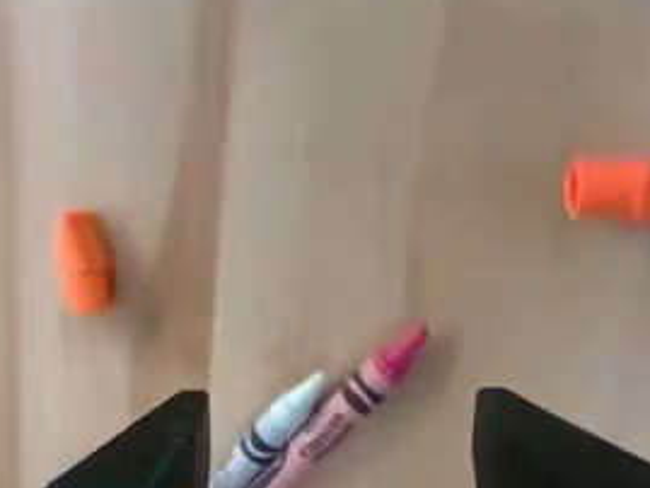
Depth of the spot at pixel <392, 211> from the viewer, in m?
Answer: approximately 0.163 metres
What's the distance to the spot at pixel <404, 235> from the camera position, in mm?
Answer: approximately 163 millimetres
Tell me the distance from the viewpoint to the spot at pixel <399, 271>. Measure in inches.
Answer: approximately 6.5 inches
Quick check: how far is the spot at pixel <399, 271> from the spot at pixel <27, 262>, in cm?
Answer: approximately 9.8 centimetres
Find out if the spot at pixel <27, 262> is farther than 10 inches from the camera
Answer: no
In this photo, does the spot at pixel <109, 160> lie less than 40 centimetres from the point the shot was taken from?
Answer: yes
